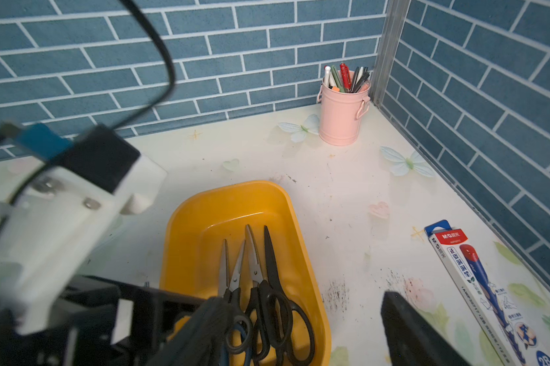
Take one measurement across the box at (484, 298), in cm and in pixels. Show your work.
Real size ≈ 5.3 cm
Edge pixels: (470, 308), (503, 287)
Apparent size = √((503 - 470)² + (308 - 287)²) = 39 px
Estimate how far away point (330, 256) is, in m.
0.334
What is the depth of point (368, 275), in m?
0.316
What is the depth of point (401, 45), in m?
0.550
